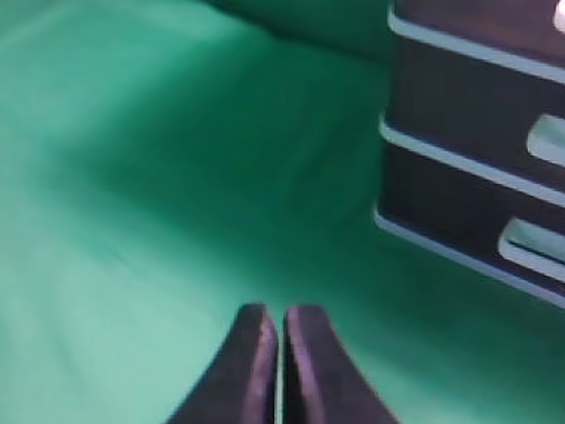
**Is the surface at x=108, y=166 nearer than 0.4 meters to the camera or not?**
no

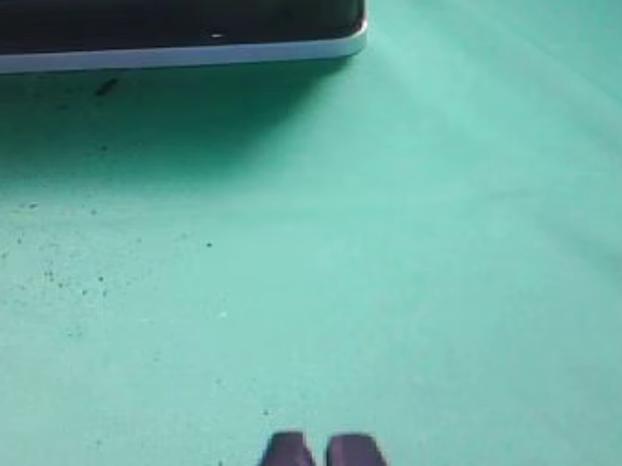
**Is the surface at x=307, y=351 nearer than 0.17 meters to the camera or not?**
no

